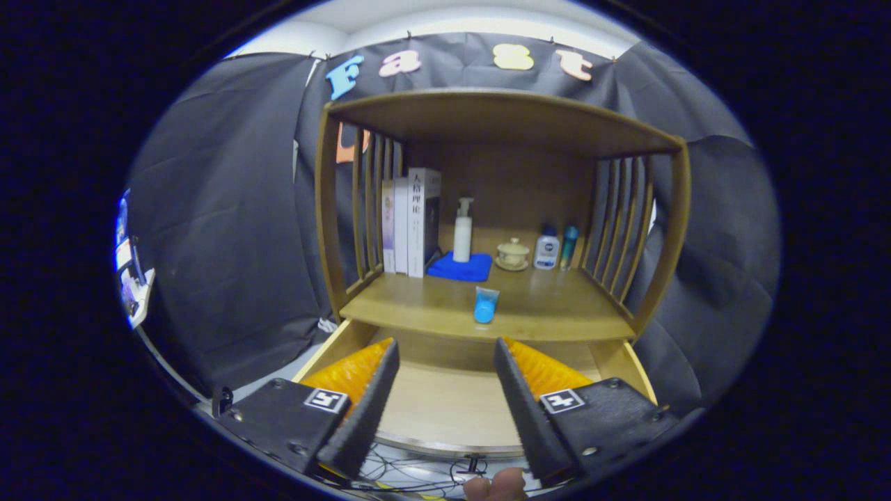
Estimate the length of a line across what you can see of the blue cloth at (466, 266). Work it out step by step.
True size ~ 14.0 cm
Opposite edges: (431, 265), (490, 268)
Apparent size = sqrt((490 - 431)**2 + (268 - 265)**2) = 59 px
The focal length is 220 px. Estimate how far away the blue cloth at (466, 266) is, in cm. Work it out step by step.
Distance from the camera = focal length * true size / apparent size = 220 * 14.0 / 59 = 52.2 cm
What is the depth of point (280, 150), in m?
0.71
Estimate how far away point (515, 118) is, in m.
0.30
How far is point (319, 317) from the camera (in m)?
1.13
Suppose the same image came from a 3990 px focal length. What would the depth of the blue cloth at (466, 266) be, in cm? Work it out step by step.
Distance from the camera = focal length * true size / apparent size = 3990 * 14.0 / 59 = 946.8 cm
